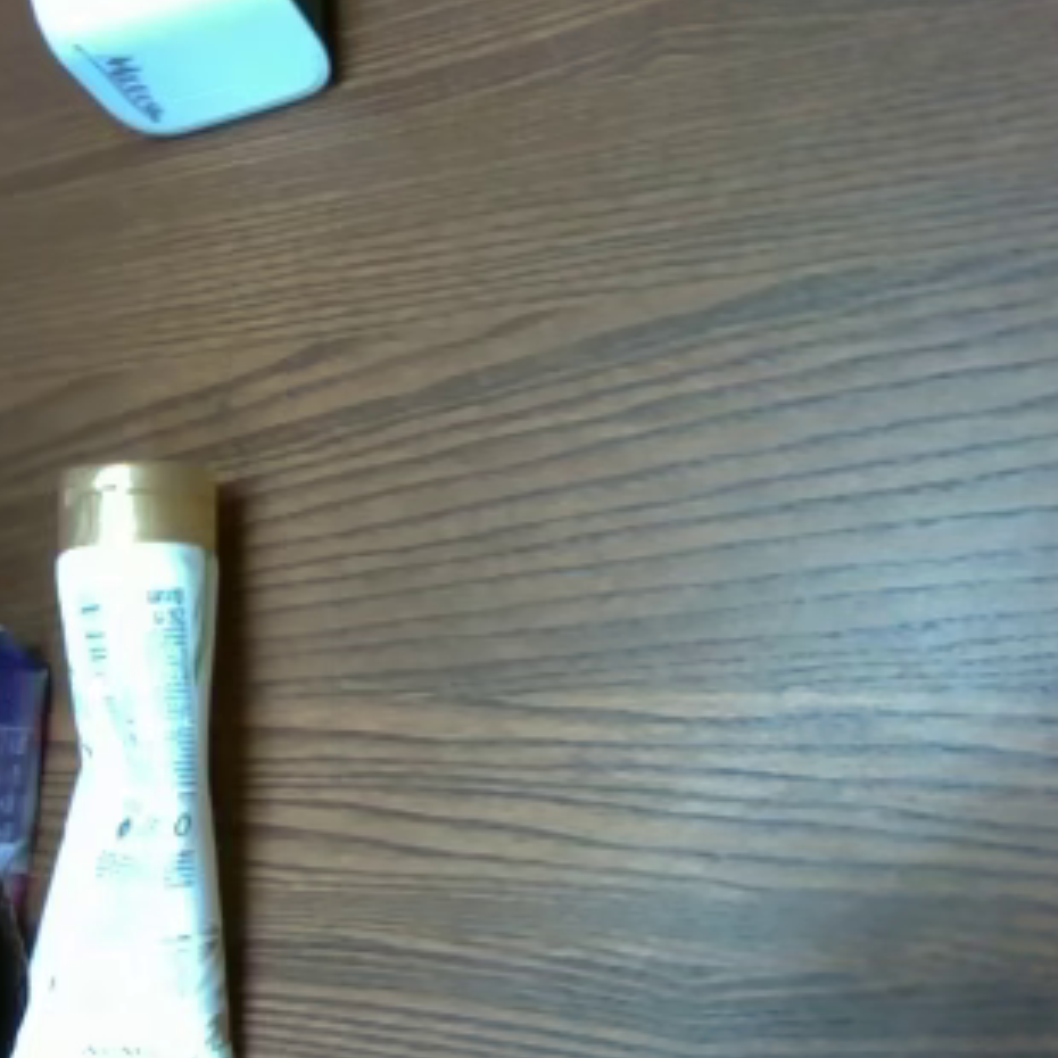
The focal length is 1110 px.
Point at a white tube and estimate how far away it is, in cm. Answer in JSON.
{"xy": [124, 1049], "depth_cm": 30.9}
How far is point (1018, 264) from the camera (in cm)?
30.3
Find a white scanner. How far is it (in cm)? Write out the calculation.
Location: (186, 1)
Endpoints: (42, 29), (322, 29)
Apparent size = 322 - 42 = 280 px
True size ≈ 9.3 cm
Distance from the camera = focal length · true size / apparent size = 1110 · 9.3 / 280 = 36.9 cm
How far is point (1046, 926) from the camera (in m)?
0.271
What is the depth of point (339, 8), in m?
0.401
